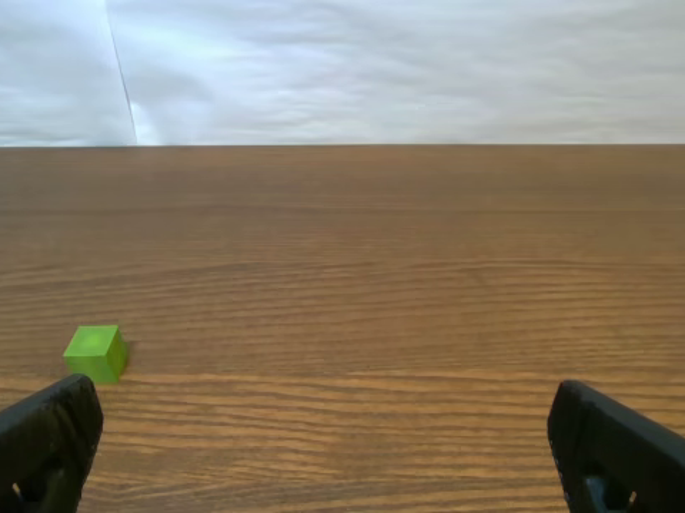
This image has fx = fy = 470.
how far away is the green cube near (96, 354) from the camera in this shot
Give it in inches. 11.0
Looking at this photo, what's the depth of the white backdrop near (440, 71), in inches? 22.6
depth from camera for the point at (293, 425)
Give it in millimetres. 272
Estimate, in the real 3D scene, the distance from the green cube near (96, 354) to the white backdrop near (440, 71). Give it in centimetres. 49.0
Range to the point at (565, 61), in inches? 22.5
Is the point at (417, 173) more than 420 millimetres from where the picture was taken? yes
